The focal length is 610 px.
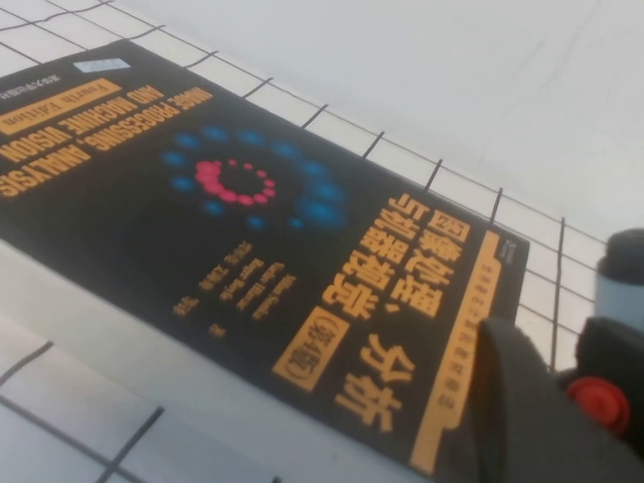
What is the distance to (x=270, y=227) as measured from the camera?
262mm

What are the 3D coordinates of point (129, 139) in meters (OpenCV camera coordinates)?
(-0.085, -0.050, 0.281)

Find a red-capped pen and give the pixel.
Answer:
[599,404]

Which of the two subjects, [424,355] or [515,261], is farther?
[515,261]

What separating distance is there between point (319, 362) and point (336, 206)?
103mm

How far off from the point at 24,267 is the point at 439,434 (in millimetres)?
149

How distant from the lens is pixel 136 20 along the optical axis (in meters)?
0.472

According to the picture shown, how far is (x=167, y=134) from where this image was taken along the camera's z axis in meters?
0.295

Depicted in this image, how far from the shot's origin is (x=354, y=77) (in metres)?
0.454

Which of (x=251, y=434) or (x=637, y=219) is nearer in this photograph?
(x=251, y=434)

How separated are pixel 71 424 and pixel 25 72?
18.4 centimetres

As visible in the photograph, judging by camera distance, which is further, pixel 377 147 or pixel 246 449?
pixel 377 147

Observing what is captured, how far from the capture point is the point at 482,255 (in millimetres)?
299

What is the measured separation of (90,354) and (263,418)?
0.067 meters

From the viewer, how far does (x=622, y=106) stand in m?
0.397

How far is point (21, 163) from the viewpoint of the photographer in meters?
0.243

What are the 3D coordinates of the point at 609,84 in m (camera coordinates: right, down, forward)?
(0.190, -0.106, 0.394)

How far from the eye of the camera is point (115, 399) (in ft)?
0.691
